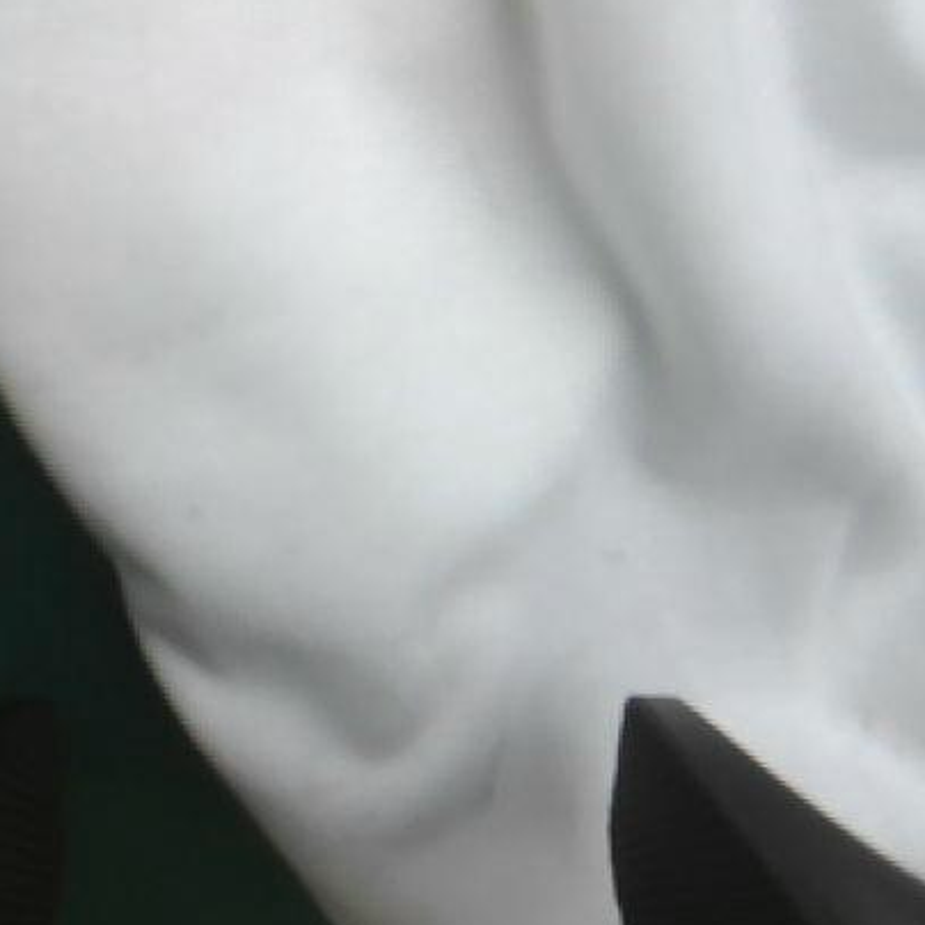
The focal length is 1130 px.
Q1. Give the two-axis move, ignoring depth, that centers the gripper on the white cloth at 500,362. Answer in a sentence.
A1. I'd say 0.016 metres right and 0.041 metres up.

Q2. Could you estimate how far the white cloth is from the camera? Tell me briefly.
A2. Somewhere near 0.120 metres.

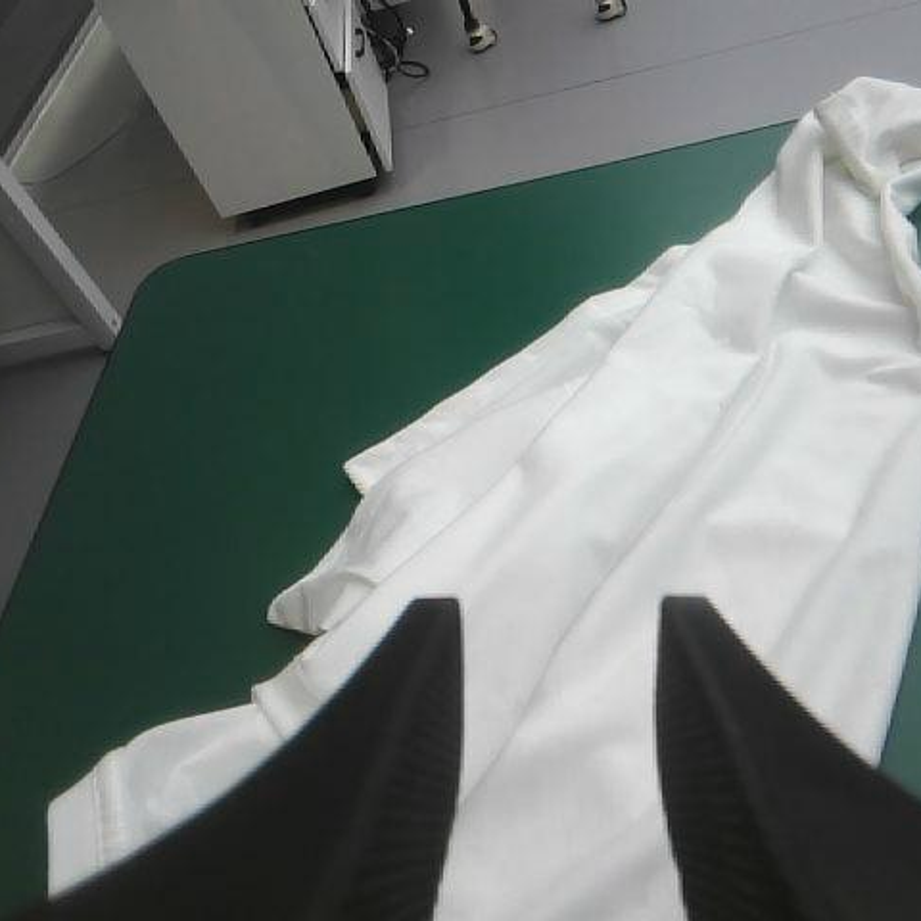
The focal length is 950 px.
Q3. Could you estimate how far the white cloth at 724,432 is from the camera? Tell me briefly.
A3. Somewhere near 0.434 metres.

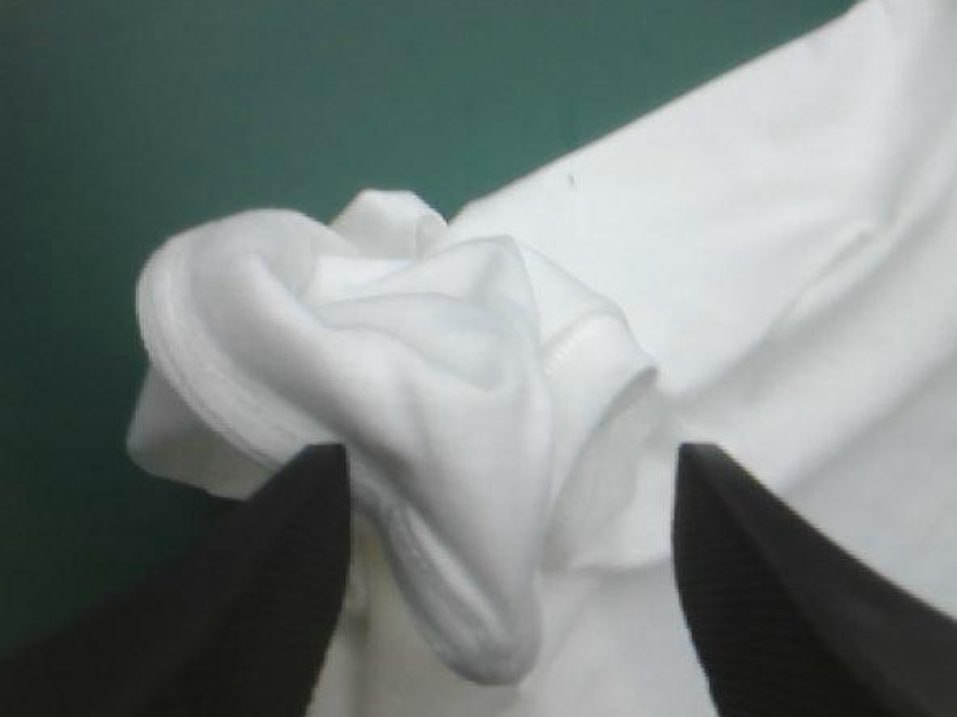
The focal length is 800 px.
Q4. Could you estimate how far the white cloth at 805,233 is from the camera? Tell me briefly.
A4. Somewhere near 0.292 metres.

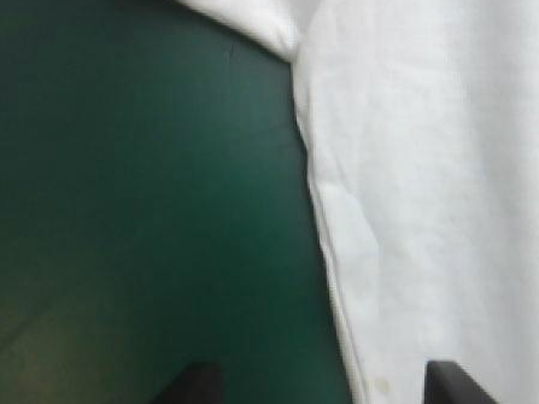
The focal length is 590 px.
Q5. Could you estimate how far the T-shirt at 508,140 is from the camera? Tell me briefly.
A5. Somewhere near 0.178 metres.

